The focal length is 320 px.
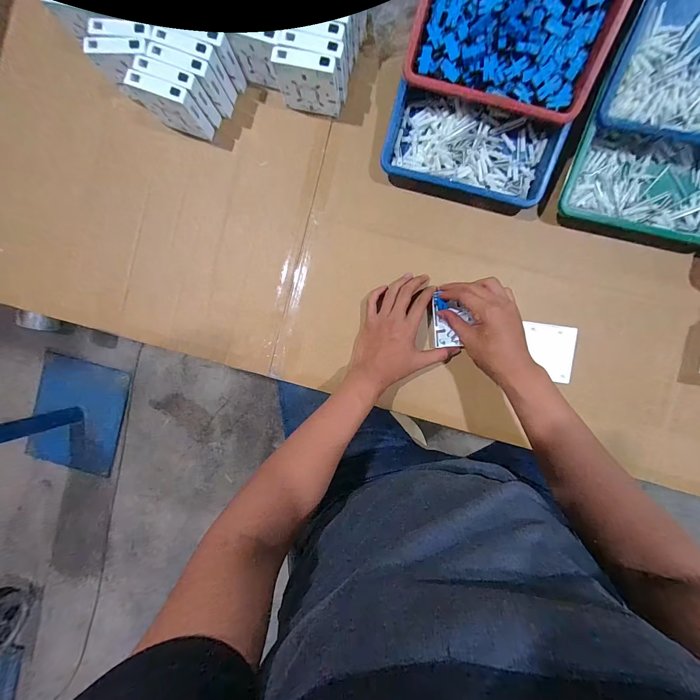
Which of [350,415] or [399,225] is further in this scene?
[399,225]

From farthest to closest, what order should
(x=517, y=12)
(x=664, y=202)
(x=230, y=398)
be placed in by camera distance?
(x=230, y=398), (x=664, y=202), (x=517, y=12)

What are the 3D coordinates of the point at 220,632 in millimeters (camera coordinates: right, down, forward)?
(-90, 196, 220)

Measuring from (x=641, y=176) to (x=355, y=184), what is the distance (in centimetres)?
40.7

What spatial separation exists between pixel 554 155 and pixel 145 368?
4.797 ft

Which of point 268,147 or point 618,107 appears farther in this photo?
point 268,147

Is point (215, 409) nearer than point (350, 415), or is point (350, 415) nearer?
point (350, 415)

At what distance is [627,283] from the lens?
48.6 centimetres

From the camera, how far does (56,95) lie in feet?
1.707

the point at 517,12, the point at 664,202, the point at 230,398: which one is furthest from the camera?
the point at 230,398

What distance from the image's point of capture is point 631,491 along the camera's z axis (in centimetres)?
32.7

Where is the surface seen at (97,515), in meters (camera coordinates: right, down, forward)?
(-1.062, 0.696, 1.334)

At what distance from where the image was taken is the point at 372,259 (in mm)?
504

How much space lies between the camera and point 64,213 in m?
0.521

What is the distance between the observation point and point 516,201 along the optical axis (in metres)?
0.465

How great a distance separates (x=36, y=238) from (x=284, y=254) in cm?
41.2

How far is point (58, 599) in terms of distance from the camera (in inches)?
51.77

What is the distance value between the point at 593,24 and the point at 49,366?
1890mm

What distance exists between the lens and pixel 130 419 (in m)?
1.348

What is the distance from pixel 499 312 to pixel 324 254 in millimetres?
279

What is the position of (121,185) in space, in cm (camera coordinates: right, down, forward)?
(-37.7, -27.2, 52.4)

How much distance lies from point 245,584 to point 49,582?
173.4 cm

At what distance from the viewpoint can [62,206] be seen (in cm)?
52.0
